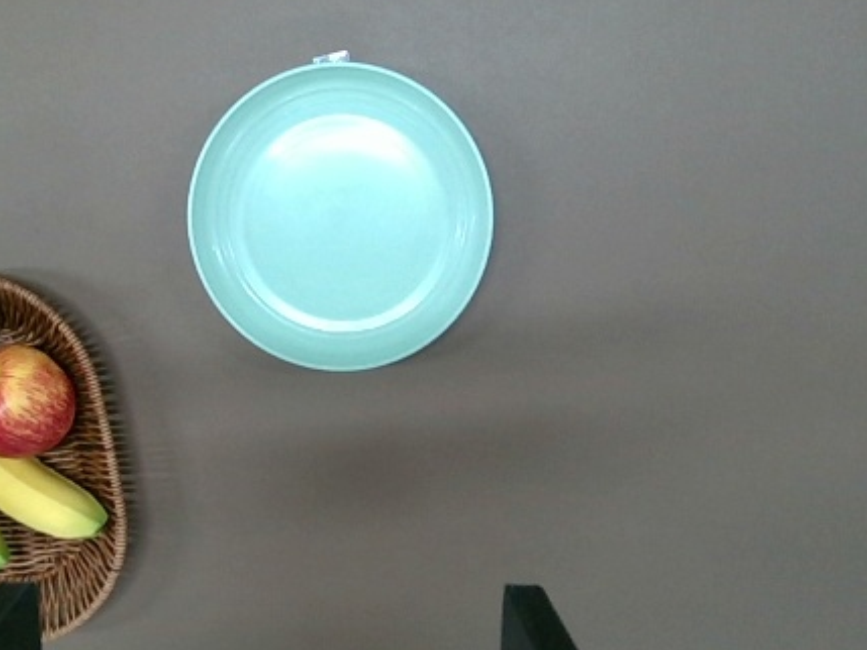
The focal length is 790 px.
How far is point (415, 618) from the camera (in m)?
0.566
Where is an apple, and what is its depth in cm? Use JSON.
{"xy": [15, 398], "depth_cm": 49.9}
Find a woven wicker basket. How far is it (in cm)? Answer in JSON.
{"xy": [77, 570], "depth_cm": 57.1}
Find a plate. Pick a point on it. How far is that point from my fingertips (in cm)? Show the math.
Where the fingertips would meet: at (274, 601), depth ≈ 16.4 cm
Plate: at (342, 194), depth ≈ 52.0 cm
Forward = object depth - fingertip depth = 52.0 - 16.4 = 35.6 cm
Right of the fingertips ≈ 2.3 cm
Down from the fingertips ≈ -13.6 cm
Distance = sqrt(forward^2 + right^2 + down^2) = sqrt(35.6^2 + 2.3^2 + (-13.6)^2) = 38.2 cm
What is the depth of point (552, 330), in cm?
52.4
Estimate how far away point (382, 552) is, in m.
0.561
